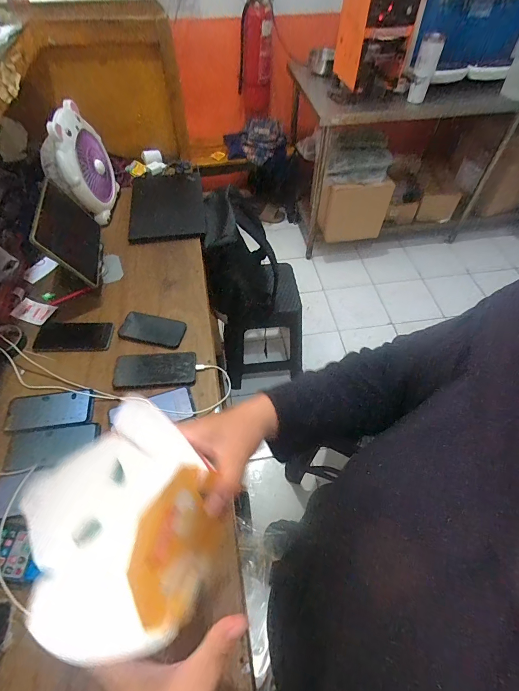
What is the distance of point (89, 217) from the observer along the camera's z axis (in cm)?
93.9

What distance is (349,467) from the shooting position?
414 millimetres

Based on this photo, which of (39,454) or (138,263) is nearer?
(39,454)

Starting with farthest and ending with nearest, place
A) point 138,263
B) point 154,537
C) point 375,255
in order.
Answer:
point 375,255, point 138,263, point 154,537

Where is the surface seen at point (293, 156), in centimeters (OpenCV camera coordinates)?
(18.6, -103.7, 188.9)

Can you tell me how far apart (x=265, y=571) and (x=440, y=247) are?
184.2 centimetres

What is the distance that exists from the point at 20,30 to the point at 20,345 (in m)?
0.694

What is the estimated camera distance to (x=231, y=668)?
1.516 ft

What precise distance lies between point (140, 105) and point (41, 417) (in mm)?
1036

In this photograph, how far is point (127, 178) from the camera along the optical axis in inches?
44.58

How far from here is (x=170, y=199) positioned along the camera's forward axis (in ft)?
4.007

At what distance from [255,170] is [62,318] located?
1.601 metres

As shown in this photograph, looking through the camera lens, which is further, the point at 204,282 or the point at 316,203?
the point at 316,203

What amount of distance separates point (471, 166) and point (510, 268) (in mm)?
657

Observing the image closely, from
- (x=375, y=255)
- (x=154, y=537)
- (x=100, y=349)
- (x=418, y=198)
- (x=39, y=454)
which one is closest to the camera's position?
(x=154, y=537)

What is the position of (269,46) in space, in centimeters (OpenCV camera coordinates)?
(4.3, -133.0, 152.8)

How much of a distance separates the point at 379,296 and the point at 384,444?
5.194ft

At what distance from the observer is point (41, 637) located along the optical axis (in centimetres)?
19.2

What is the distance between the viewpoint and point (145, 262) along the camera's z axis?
900mm

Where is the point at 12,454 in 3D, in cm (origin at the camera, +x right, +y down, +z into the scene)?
(-44.3, 19.5, 61.6)

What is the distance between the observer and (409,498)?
386mm

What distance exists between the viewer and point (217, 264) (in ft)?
4.237
